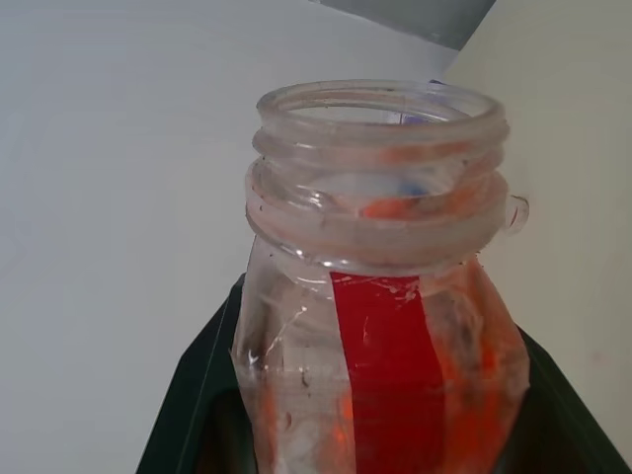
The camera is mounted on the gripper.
In three-dimensional space, how far apart are the spot at pixel (541, 373) and the spot at pixel (213, 373)? Use inches. Round it.
Answer:
2
Compared with the spot at pixel (541, 373), is the spot at pixel (388, 30) closer to the camera?
Answer:
no
The spot at pixel (388, 30) is how far from the spot at pixel (560, 414)? Use inches. Round it.
Answer:
33
